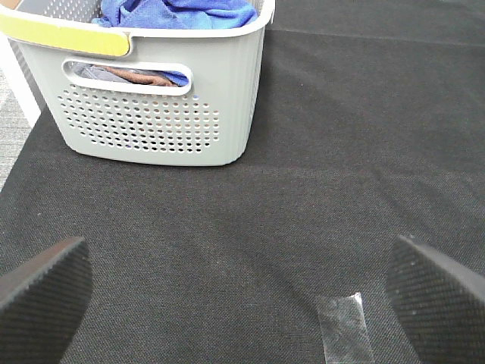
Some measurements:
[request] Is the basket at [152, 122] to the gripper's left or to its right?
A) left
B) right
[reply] A
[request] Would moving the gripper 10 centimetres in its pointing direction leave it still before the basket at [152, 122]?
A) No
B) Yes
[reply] B
